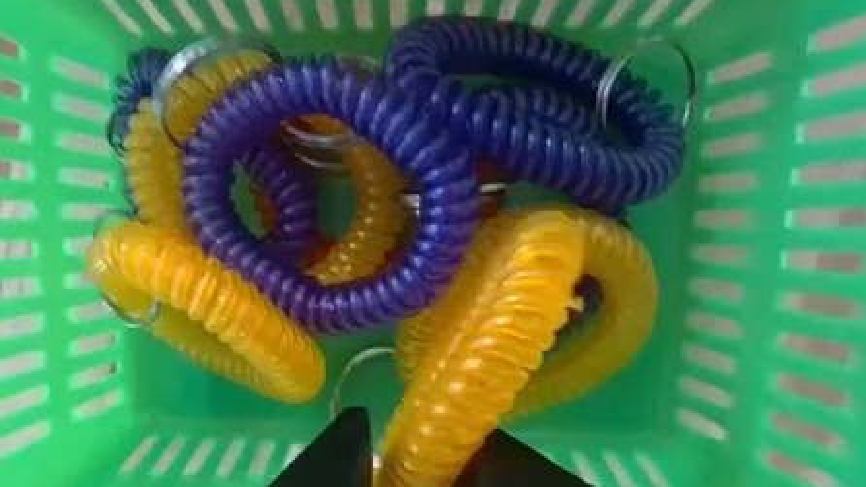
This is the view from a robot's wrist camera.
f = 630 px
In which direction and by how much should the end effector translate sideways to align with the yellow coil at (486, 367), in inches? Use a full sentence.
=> The TCP must translate sideways to align with the yellow coil at (486, 367), by 0.4 in to the right.
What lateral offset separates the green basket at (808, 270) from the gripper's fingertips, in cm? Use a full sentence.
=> With respect to the gripper tips, the lateral displacement of the green basket at (808, 270) is 6.5 cm to the right.
